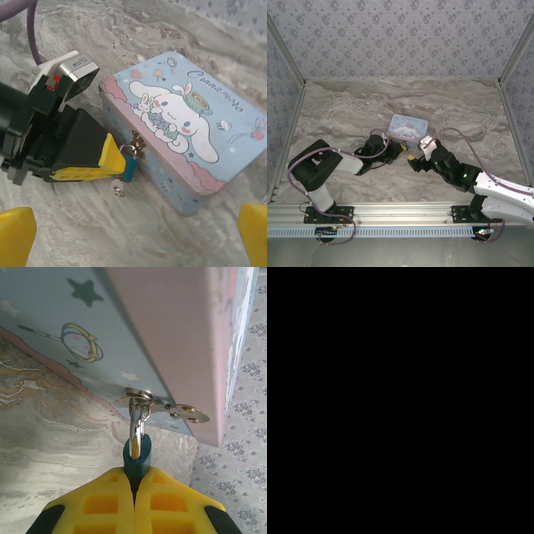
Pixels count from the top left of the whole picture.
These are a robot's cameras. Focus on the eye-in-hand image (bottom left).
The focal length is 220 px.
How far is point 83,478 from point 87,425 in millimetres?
36

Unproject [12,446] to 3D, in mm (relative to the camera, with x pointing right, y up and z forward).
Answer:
(-51, -19, 91)

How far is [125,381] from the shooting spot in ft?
0.276

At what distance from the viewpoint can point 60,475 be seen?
0.397 ft

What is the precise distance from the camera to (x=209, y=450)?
65.4 cm

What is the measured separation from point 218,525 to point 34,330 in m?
0.074

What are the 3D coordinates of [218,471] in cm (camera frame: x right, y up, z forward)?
(24.8, -20.9, 63.9)

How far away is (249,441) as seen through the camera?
613mm

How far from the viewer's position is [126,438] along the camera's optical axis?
7.40 inches

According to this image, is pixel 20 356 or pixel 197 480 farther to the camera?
pixel 197 480

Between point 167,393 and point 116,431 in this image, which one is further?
point 116,431

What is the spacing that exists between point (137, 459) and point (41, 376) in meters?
0.056

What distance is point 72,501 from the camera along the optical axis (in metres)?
0.065

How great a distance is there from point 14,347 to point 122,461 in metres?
0.133

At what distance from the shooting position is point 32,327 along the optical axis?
6.4 cm

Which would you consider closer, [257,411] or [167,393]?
[167,393]

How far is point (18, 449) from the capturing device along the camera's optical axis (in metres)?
0.093
